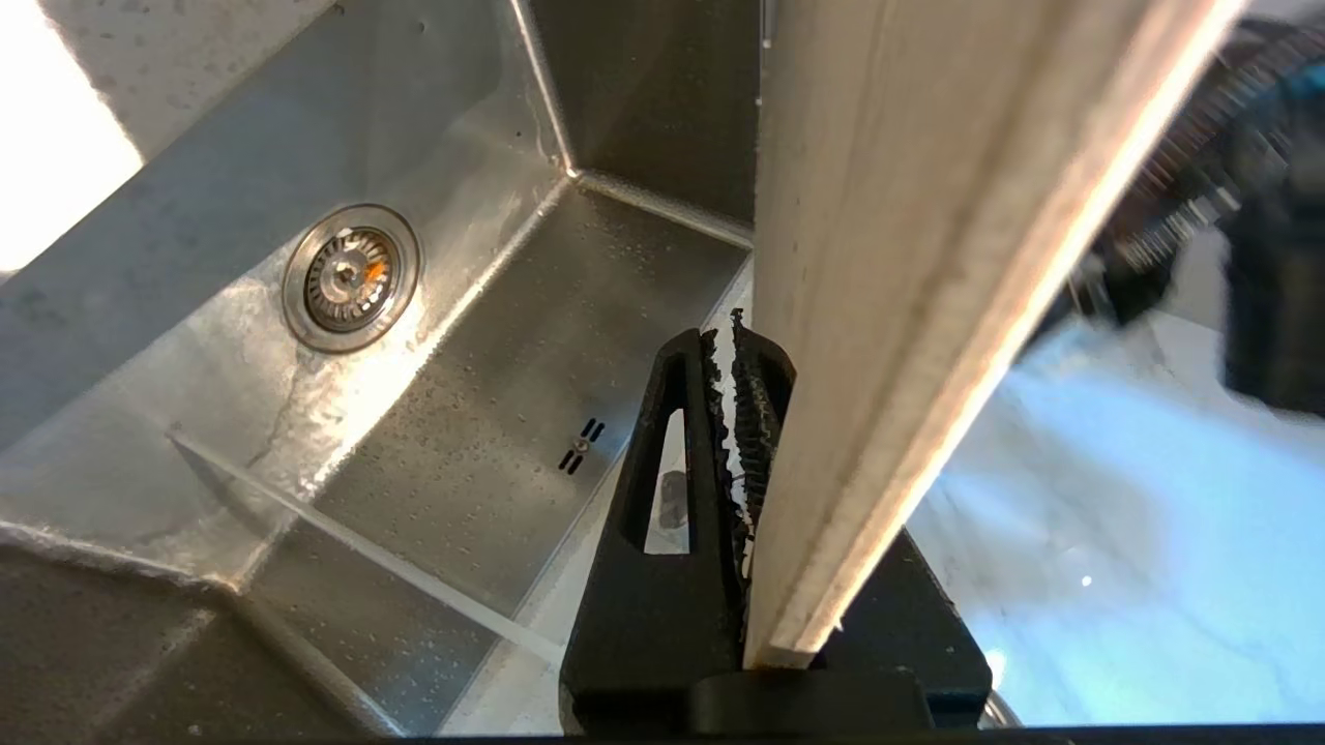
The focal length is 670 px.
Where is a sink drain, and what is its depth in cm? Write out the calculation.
Pixel: (352, 272)
Endpoints: (316, 347), (385, 208)
Span in pixels = √((385 - 316)² + (347 - 208)²) = 155 px
True span ≈ 11.4 cm
Depth = focal length · true span / span in pixels = 670 · 11.4 / 155 = 49.3 cm
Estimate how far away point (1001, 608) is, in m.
0.544
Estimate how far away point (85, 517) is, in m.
0.387
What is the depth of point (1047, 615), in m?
0.537
